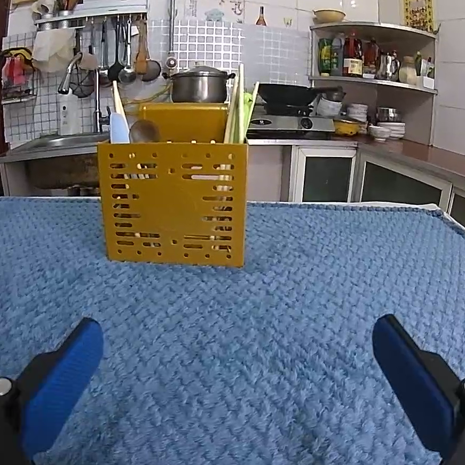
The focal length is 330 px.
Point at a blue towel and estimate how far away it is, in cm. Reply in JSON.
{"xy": [239, 426], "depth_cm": 17.0}
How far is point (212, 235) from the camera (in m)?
0.340
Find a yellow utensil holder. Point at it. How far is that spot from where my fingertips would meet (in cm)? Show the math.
Where the fingertips would meet: at (238, 312), depth ≈ 12.9 cm
Yellow utensil holder: at (174, 202), depth ≈ 32.7 cm
Forward = object depth - fingertip depth = 32.7 - 12.9 = 19.8 cm
Right of the fingertips ≈ -6.2 cm
Down from the fingertips ≈ -5.6 cm
Distance = √(forward² + right² + down²) = √(19.8² + (-6.2)² + (-5.6)²) = 21.5 cm
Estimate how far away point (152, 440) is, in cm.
15.7
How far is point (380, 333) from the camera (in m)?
0.102
